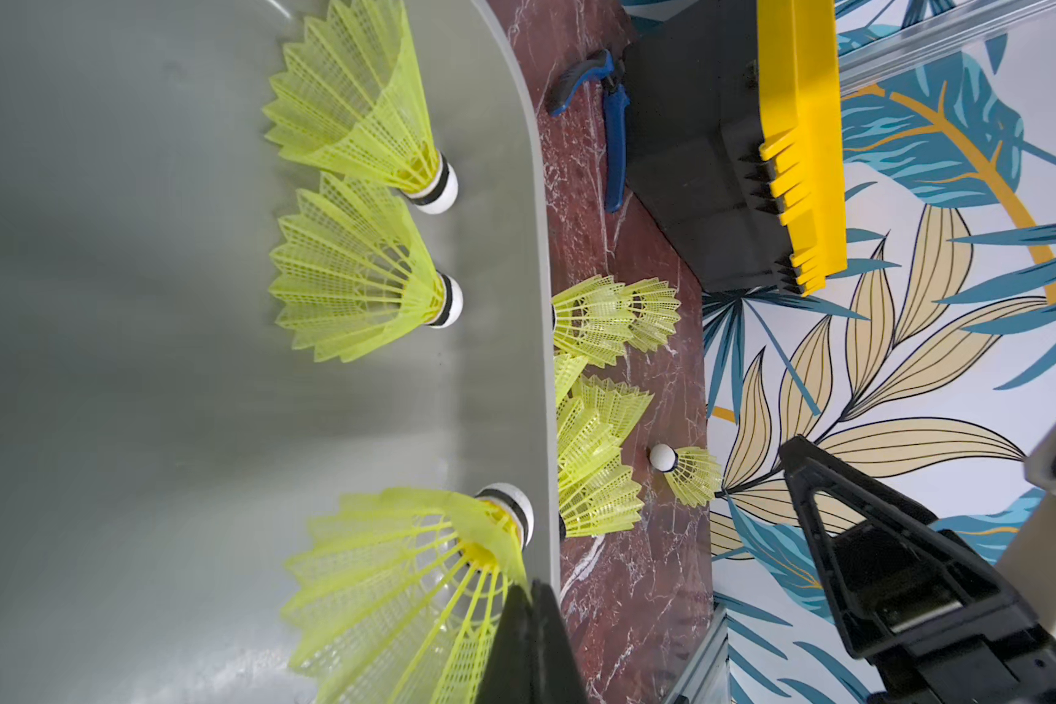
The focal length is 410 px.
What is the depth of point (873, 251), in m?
0.567
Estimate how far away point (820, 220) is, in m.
0.437
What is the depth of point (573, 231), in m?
0.344
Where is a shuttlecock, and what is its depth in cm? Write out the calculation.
Position in the image: (367, 118)
Edge pixels: (271, 140), (423, 94)
Span in the image = sqrt((423 - 271)**2 + (140 - 94)**2) = 159 px
Actual span ~ 5.9 cm
Distance = focal length * actual span / span in the image = 410 * 5.9 / 159 = 15.2 cm
